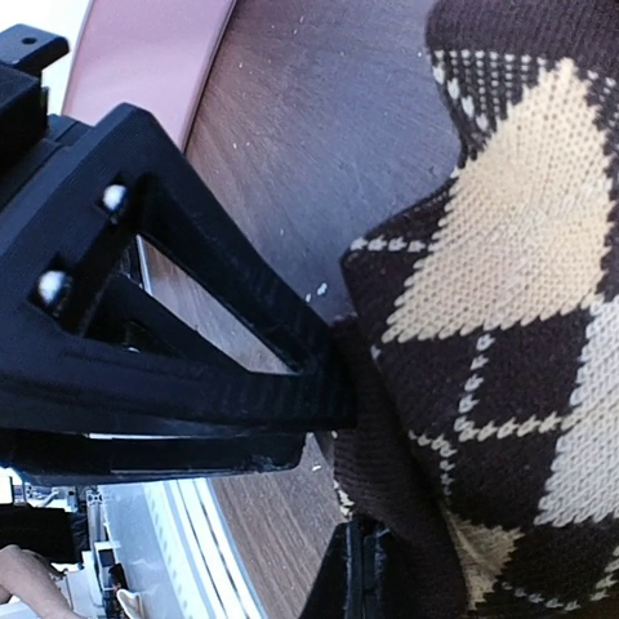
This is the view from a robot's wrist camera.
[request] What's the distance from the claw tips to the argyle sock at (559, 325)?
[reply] 2.6in in a straight line.
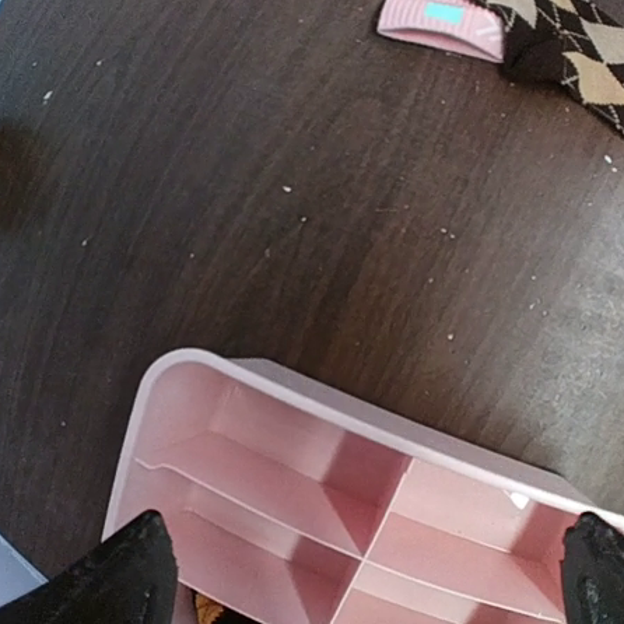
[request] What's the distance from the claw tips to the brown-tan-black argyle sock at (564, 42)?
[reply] 11.4in in a straight line.
